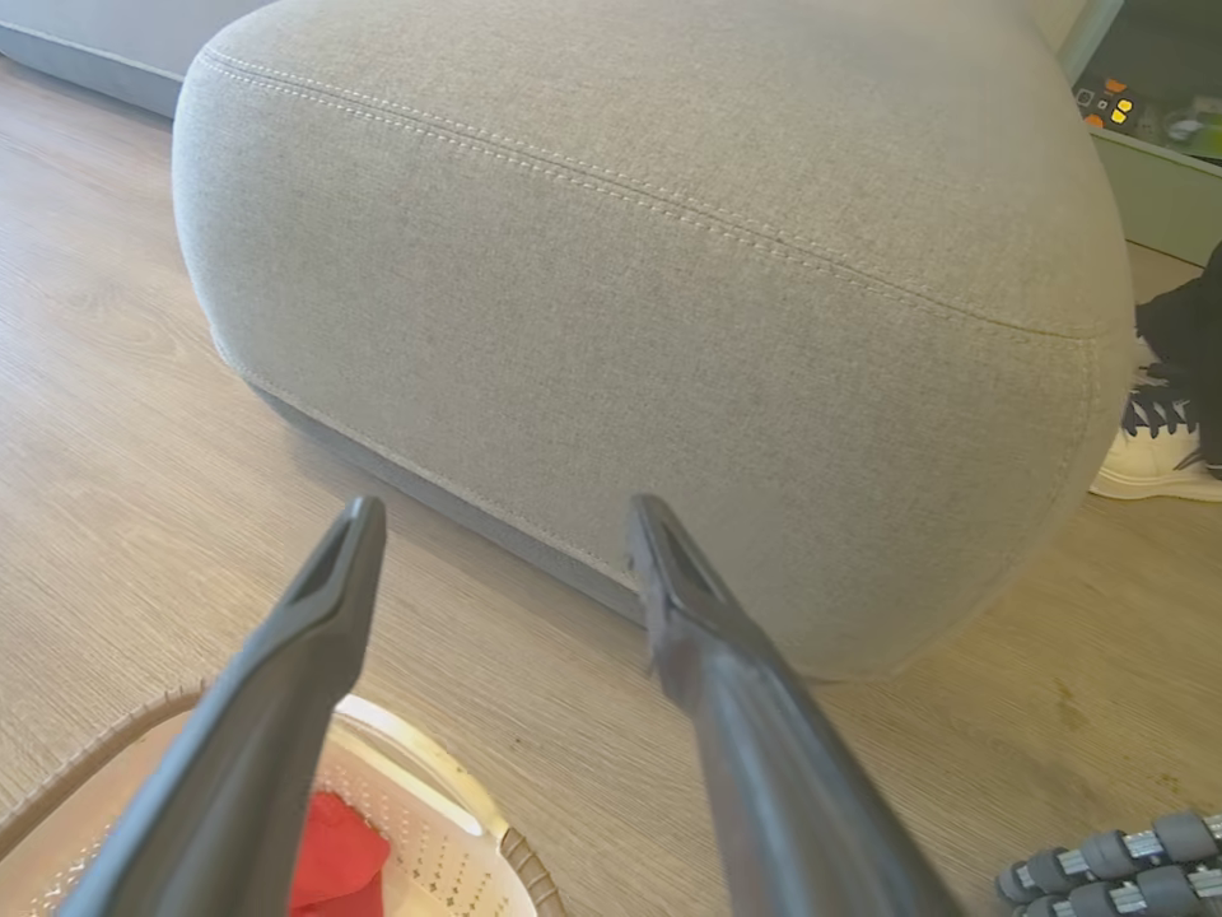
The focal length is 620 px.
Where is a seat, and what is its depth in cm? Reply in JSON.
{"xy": [668, 255], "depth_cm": 26.7}
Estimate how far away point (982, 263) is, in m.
0.241
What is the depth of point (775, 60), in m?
0.319
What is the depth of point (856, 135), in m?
0.276
